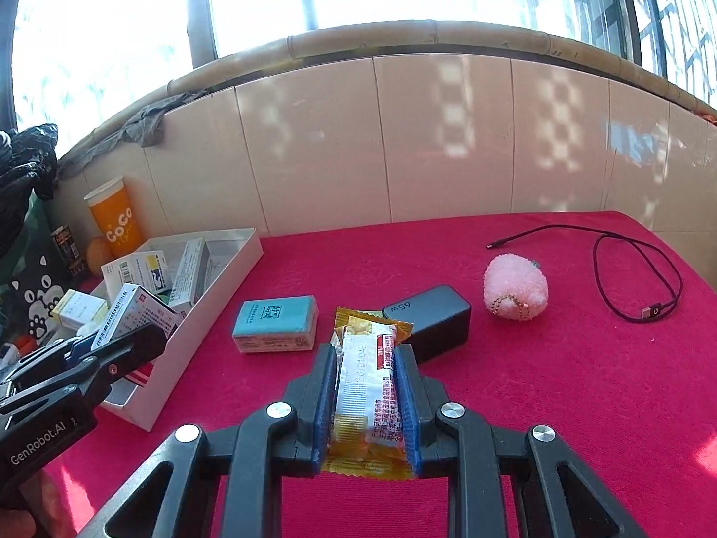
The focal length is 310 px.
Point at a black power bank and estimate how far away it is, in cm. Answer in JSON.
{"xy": [439, 314], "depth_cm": 23.1}
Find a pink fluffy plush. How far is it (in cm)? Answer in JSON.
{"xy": [515, 287], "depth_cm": 23.9}
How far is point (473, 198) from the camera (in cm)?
43.4
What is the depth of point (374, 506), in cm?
15.0
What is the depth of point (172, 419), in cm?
21.2
